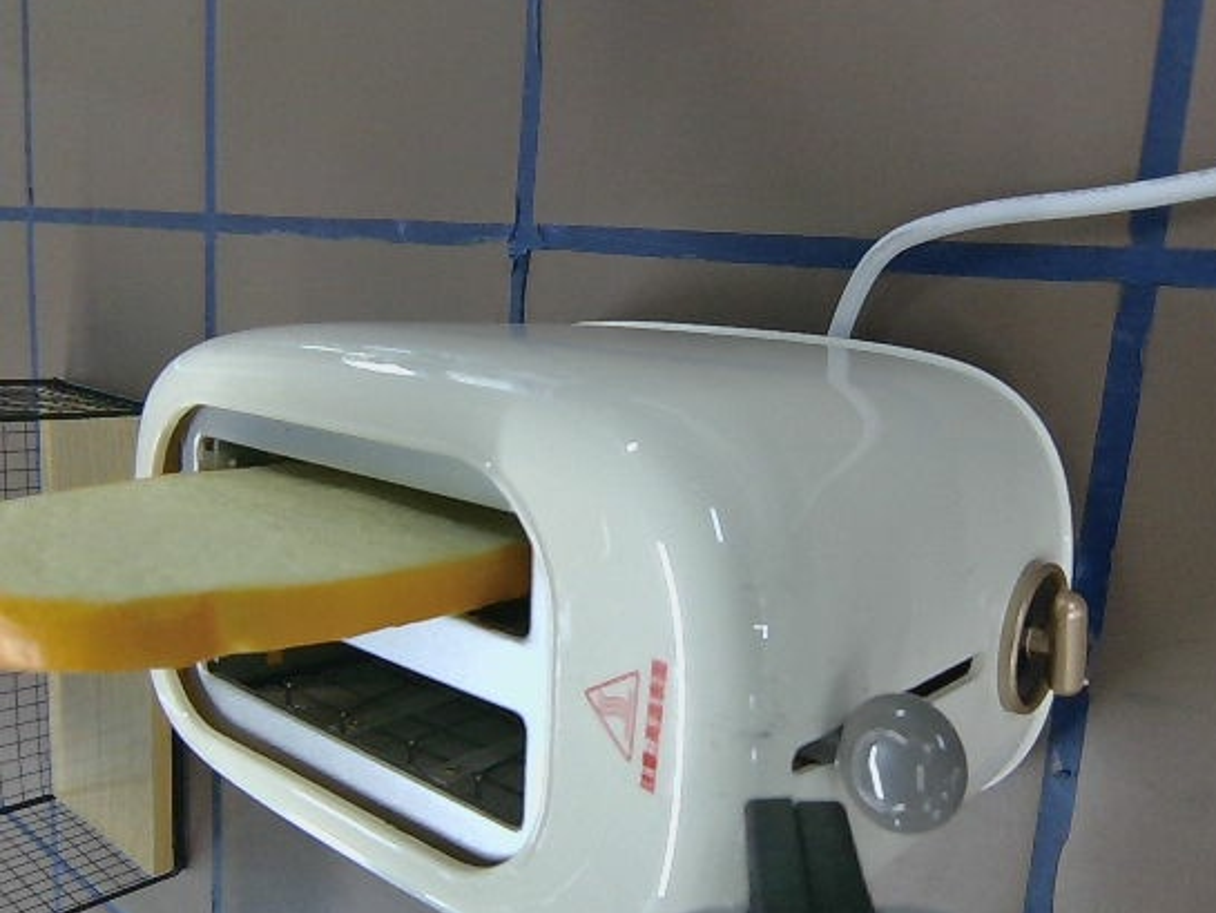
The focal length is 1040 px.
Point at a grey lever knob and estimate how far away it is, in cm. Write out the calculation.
Location: (904, 764)
Edges: (902, 695), (902, 829)
Size in the image = 829 - 695 = 134 px
Actual size ~ 2.2 cm
Depth = focal length * actual size / size in the image = 1040 * 2.2 / 134 = 17.1 cm
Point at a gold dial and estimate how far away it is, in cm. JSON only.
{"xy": [1052, 637], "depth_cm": 25.8}
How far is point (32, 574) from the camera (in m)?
0.192
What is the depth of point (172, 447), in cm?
28.3
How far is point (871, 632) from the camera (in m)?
0.200
